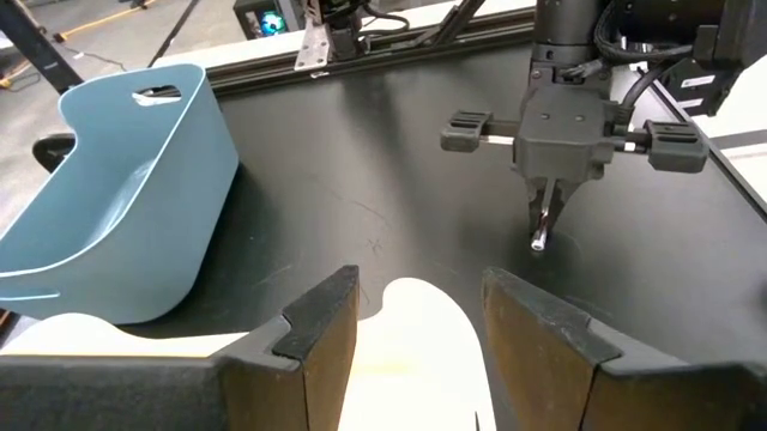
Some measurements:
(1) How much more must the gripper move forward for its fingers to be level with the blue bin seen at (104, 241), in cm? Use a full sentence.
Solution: The axial distance from the jaws to the blue bin is 15.8 centimetres.
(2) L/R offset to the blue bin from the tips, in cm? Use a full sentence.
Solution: The sideways correction needed to align the end effector with the blue bin is 21.4 centimetres to the left.
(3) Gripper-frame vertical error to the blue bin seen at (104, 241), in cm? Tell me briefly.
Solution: It's 5.4 centimetres down in the gripper's frame.
